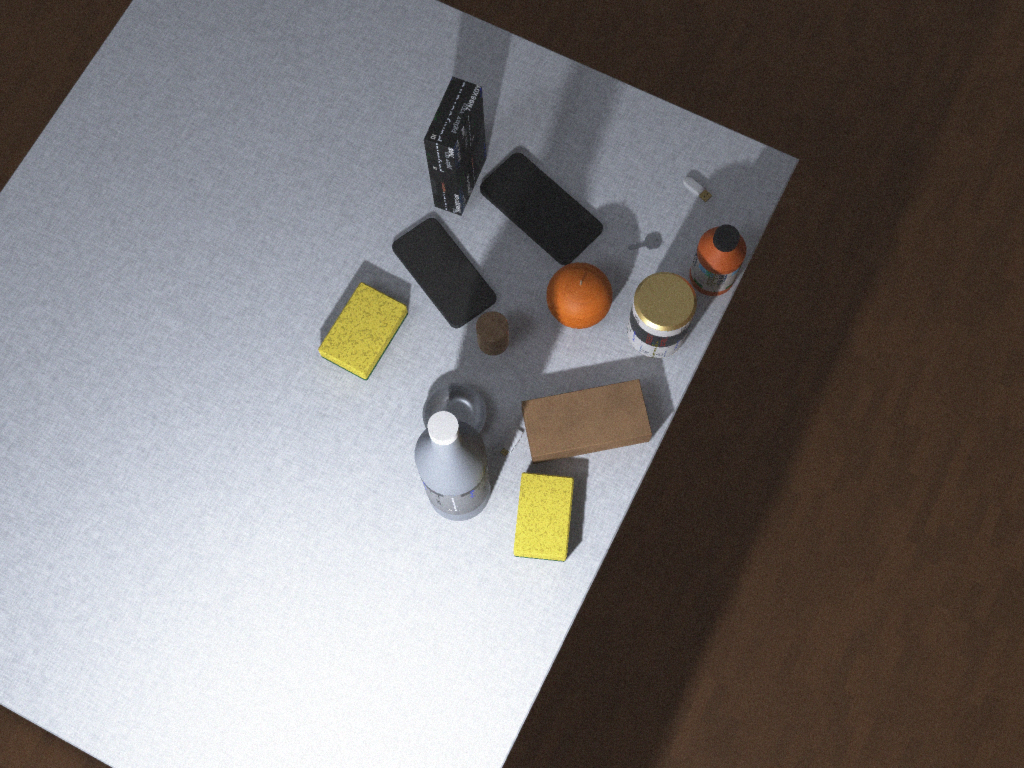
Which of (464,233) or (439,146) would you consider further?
(464,233)

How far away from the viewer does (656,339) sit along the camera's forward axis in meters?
1.457

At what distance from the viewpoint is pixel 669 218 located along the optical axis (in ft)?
5.189

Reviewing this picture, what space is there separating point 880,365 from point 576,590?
1.172m

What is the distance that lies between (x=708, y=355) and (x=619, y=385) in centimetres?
95.4

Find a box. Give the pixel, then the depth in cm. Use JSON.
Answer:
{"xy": [586, 421], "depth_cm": 146.4}

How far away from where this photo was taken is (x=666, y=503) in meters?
2.310

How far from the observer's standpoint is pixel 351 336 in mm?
1510

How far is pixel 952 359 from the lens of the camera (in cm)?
238.7

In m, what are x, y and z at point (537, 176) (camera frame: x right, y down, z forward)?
(0.033, -0.270, 1.592)

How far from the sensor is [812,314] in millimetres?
2417

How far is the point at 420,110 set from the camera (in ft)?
5.352

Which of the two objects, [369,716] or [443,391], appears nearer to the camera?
[369,716]

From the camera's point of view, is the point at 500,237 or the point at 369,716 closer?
the point at 369,716

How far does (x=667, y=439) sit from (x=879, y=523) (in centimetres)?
42.4

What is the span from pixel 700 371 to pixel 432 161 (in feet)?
3.476

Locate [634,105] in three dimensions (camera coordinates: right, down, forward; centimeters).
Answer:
(16.3, -37.1, 163.0)

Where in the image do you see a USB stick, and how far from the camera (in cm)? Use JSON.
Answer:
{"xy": [696, 188], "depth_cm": 158.4}

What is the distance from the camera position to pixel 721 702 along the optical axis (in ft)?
7.230
